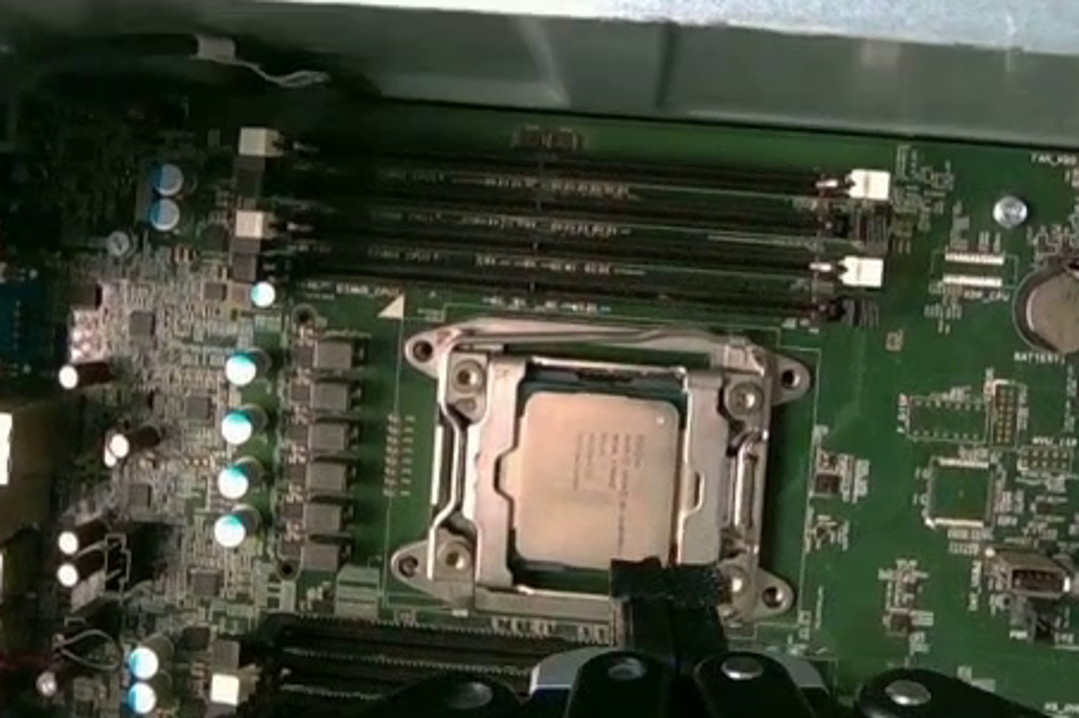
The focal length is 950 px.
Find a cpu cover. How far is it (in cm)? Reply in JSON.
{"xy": [602, 359], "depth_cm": 24.0}
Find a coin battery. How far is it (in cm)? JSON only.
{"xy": [1063, 301], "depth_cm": 23.2}
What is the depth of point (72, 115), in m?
0.246
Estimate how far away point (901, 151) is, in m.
0.240
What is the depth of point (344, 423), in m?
0.239
